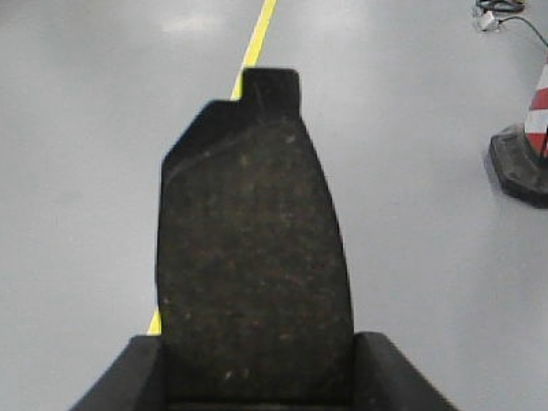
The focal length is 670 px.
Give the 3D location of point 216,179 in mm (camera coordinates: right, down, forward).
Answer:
(-11, -5, 125)

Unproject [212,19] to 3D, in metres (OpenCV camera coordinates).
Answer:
(-0.293, -0.882, 3.215)

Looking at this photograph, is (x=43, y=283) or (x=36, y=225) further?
(x=36, y=225)

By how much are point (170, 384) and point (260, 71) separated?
65mm

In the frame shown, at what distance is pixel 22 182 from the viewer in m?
2.126

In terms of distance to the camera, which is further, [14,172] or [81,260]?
[14,172]

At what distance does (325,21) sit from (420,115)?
0.982 meters

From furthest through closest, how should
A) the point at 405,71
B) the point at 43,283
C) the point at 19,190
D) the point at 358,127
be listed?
the point at 405,71 → the point at 358,127 → the point at 19,190 → the point at 43,283

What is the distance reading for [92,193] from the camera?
2036mm

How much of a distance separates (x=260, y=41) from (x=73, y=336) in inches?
70.20

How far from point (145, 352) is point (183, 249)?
2.0 cm

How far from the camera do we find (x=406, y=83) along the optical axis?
2.516 meters

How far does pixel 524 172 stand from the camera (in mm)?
1893

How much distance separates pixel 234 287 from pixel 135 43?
10.112ft

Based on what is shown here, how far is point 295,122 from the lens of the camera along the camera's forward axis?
0.442ft

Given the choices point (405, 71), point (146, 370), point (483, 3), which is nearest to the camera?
point (146, 370)

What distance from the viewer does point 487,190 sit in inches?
76.08

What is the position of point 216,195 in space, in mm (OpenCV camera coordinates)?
(-11, -2, 125)

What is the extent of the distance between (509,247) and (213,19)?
1992 mm

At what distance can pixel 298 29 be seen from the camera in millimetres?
3047

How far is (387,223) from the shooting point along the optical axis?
183.9 centimetres

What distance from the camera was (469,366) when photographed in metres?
1.419

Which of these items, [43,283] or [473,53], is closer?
[43,283]
